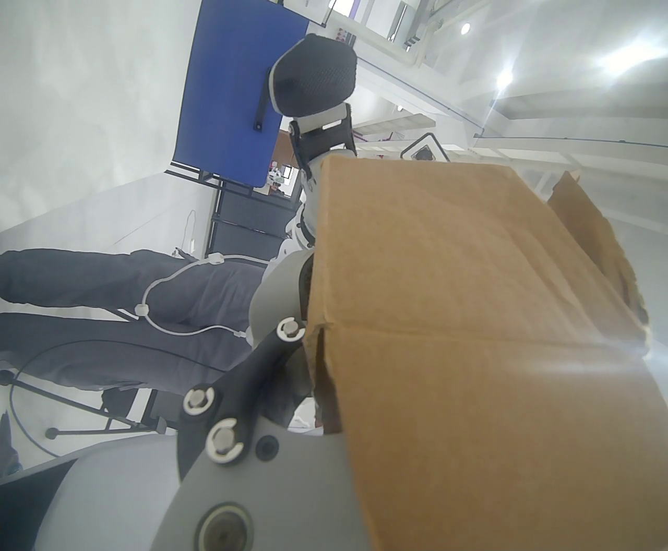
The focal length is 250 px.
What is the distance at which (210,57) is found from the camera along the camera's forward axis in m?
0.522

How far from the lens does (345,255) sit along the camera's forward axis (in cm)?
7.8

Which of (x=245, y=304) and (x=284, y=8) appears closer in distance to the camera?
(x=284, y=8)

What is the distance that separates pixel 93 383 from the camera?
0.635 metres

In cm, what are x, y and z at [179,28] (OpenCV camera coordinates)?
(-22.6, -38.6, 35.8)

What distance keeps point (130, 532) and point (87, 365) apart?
561 millimetres

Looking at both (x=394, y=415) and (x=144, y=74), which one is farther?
(x=144, y=74)

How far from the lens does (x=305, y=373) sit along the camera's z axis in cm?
8.2

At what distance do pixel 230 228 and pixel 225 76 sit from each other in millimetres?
3983

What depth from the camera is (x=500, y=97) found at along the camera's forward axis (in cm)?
434.1

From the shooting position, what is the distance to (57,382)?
0.626 meters

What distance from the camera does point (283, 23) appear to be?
0.530 m

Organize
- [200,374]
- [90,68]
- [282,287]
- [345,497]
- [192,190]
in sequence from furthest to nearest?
[192,190]
[200,374]
[90,68]
[282,287]
[345,497]

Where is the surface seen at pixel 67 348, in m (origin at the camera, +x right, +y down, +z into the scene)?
(-0.672, 0.192, 0.610)

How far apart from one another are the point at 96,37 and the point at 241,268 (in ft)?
2.126

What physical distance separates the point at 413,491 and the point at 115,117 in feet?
1.370

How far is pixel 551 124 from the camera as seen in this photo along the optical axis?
3.865 meters

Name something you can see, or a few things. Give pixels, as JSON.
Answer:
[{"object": "carton", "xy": [469, 313]}]
